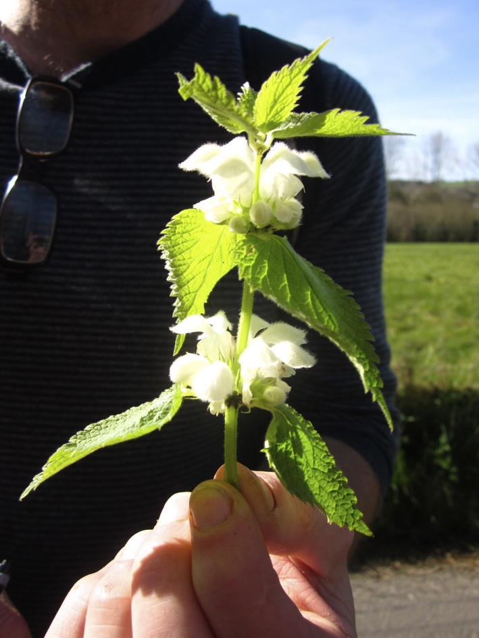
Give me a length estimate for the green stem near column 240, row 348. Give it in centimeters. 11.5
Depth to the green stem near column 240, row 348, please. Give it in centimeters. 26.6
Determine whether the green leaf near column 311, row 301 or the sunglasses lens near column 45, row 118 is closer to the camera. green leaf
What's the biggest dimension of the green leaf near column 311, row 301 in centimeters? 7.7
